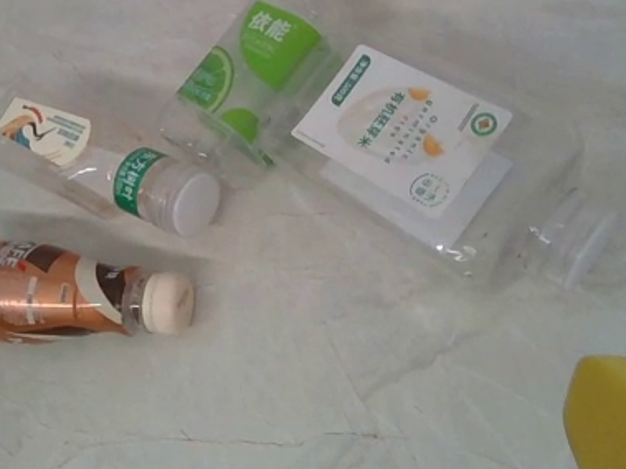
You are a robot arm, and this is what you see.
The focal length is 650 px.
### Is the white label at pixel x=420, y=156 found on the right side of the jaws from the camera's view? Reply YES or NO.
YES

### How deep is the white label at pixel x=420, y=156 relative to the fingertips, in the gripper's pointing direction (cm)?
About 19.7 cm.

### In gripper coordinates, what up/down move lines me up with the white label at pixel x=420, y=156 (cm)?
Down 6.1 cm.

